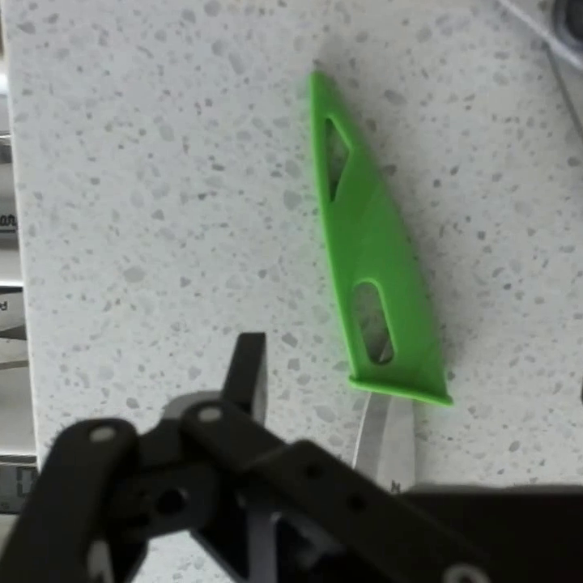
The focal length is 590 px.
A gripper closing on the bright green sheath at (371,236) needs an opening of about 0.025 m.
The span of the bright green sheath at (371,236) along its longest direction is 0.084 m.
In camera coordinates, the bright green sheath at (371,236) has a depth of 0.168 m.
